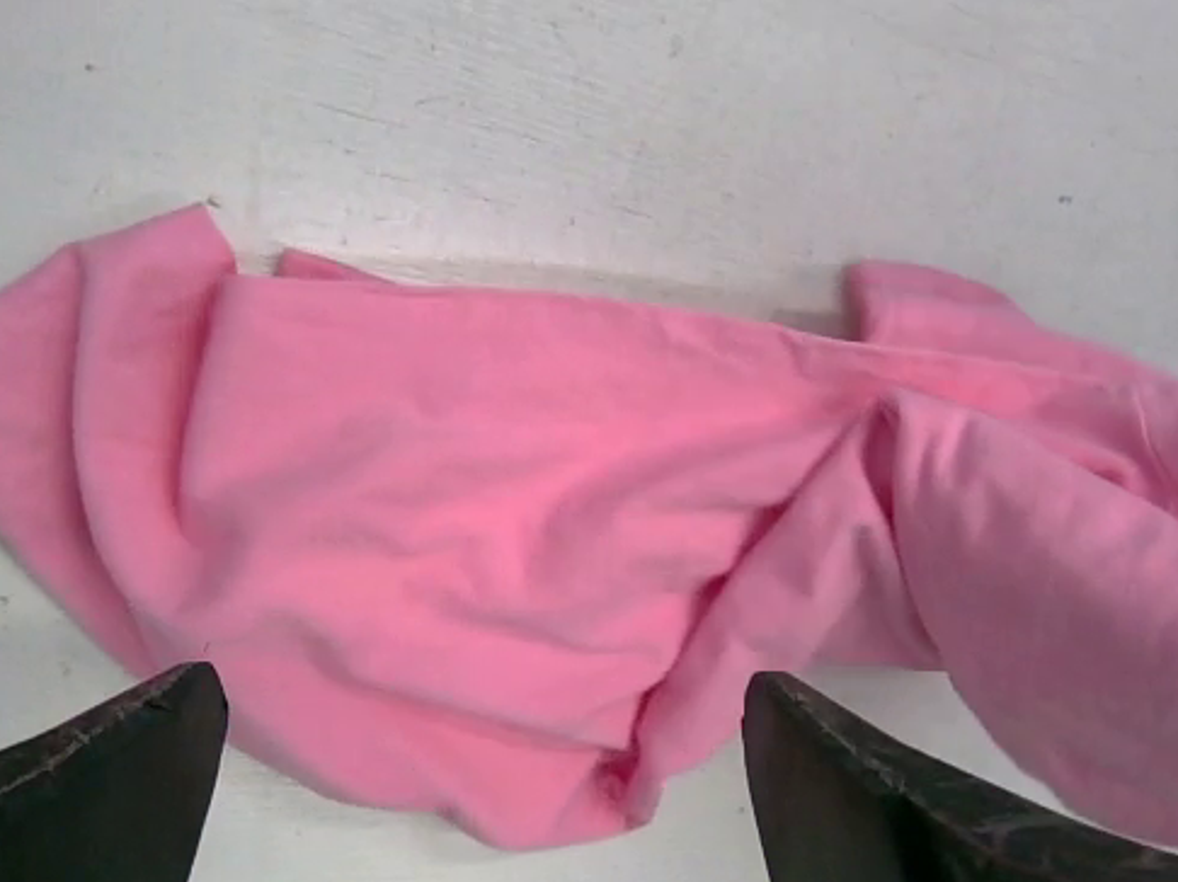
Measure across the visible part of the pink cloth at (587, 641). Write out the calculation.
True span ≈ 18.2 cm
Edge pixels: (572, 839), (615, 302)
Span in the image = sqrt((615 - 572)^2 + (839 - 302)^2) = 539 px
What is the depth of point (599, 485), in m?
0.306
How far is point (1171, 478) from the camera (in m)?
0.304
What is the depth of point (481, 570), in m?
0.293
